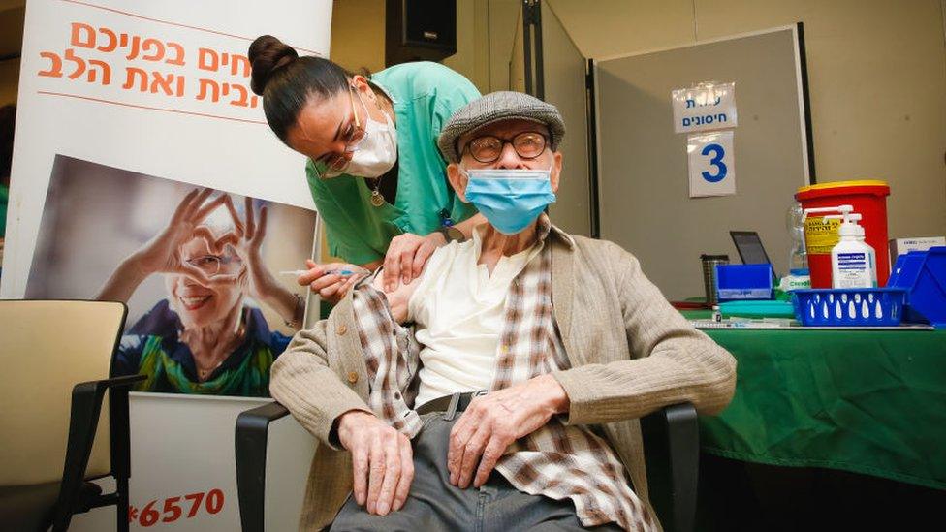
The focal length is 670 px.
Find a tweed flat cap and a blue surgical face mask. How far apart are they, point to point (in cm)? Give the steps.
Tweed flat cap: at (496, 113), depth ≈ 110.7 cm
Blue surgical face mask: at (510, 196), depth ≈ 110.7 cm
Offset across the image ≈ 13.7 cm
Depth offset = 110.7 − 110.7 = 0.0 cm
Distance = √(offset across the image² + depth offset²) = √(13.7² + 0.0²) = 13.7 cm
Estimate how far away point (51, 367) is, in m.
1.48
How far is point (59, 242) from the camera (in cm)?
153.7
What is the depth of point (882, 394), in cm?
101.8
